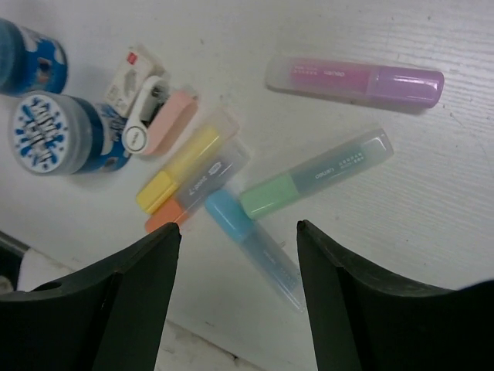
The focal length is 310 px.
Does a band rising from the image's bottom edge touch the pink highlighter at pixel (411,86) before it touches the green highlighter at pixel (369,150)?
no
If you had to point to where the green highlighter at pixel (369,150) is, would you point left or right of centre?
right
